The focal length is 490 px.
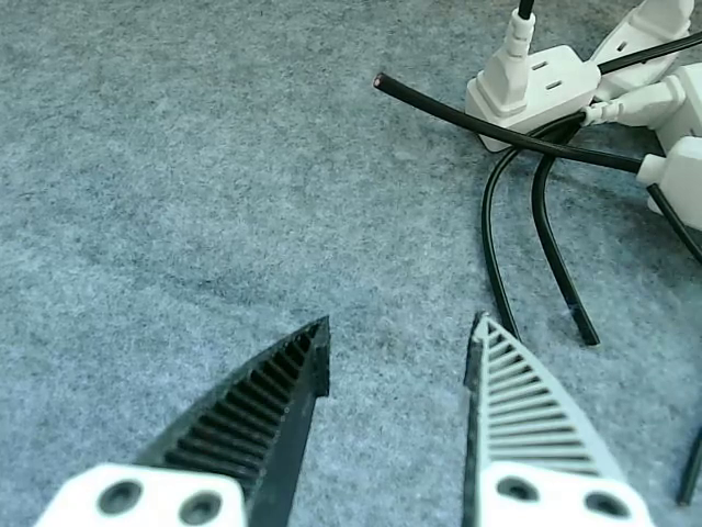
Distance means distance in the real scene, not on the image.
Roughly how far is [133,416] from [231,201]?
94 mm

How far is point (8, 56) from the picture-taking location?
25.6 centimetres

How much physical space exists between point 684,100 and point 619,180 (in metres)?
0.040

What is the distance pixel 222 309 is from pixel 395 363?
0.070m

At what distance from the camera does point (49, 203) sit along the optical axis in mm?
214

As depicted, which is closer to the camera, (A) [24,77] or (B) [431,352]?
(B) [431,352]

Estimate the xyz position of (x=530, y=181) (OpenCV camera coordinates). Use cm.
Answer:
(7.9, -3.7, 22.1)

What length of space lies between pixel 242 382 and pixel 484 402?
0.161 ft

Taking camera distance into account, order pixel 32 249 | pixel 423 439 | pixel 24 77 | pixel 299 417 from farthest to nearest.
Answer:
pixel 24 77
pixel 32 249
pixel 423 439
pixel 299 417

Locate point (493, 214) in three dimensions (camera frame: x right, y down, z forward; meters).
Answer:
(0.060, -0.022, 0.213)

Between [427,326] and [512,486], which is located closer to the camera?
[512,486]

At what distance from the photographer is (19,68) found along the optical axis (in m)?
0.252

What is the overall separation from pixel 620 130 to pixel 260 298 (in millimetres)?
182

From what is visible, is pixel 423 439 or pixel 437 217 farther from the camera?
pixel 437 217

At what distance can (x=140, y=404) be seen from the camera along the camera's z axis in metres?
0.175

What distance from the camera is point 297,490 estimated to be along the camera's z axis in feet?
0.533

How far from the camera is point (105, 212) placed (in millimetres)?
212

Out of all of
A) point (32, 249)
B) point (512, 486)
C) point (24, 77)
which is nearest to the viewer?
point (512, 486)

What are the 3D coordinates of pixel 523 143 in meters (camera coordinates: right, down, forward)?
(0.072, -0.051, 0.208)

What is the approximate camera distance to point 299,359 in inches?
4.60

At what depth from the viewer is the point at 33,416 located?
17.2 centimetres

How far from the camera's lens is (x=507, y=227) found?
0.210 m

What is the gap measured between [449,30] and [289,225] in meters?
0.150
